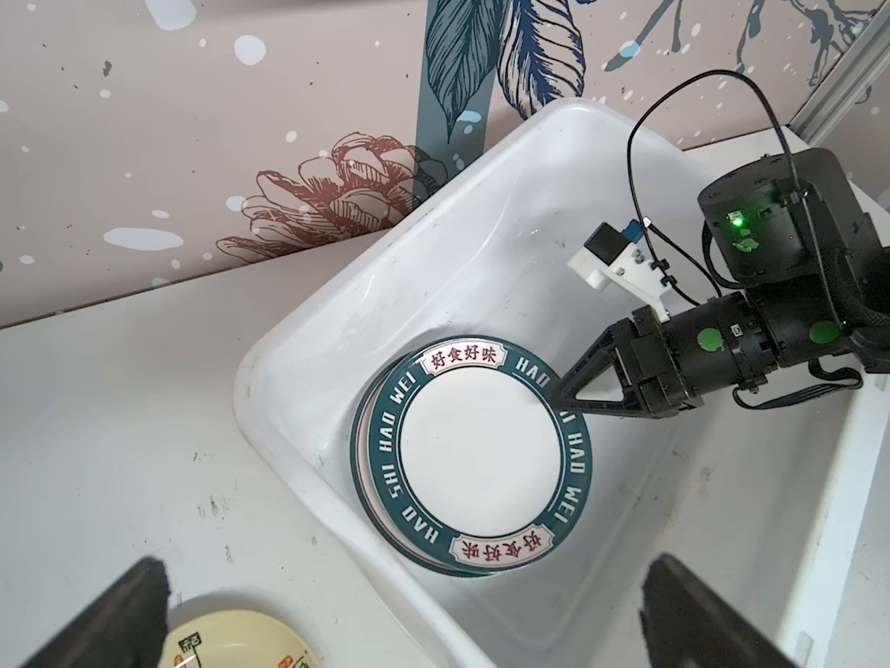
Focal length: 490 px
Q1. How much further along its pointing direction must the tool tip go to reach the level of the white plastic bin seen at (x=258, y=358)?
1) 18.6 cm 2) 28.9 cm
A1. 1) 18.6 cm

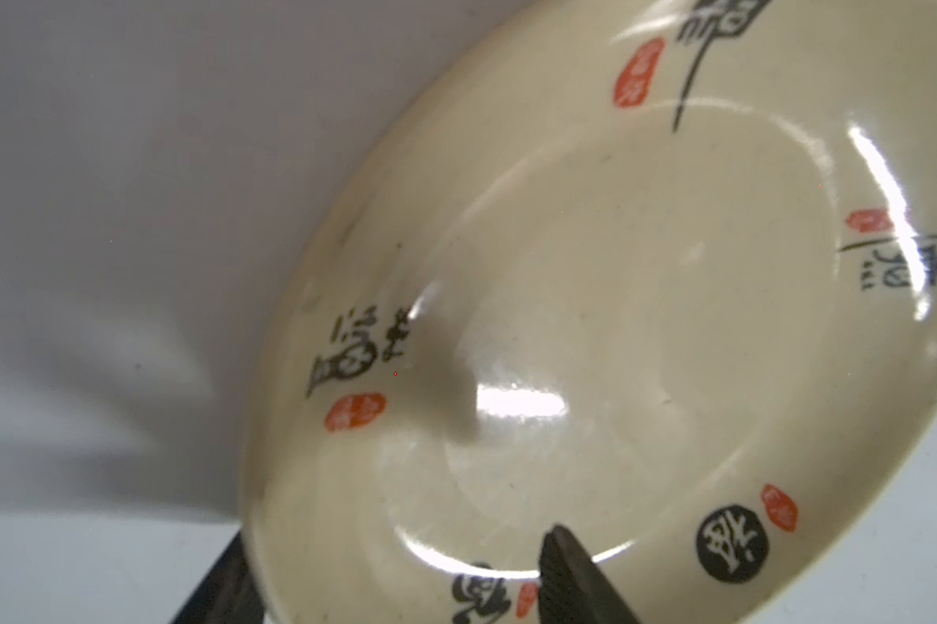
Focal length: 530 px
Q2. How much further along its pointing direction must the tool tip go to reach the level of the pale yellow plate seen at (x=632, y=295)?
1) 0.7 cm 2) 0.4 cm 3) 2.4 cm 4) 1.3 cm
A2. 3) 2.4 cm

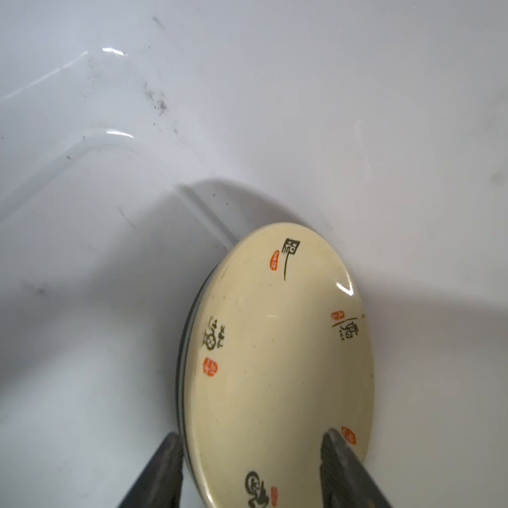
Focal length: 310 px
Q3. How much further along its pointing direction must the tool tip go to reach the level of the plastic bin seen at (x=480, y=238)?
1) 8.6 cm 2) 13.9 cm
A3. 1) 8.6 cm

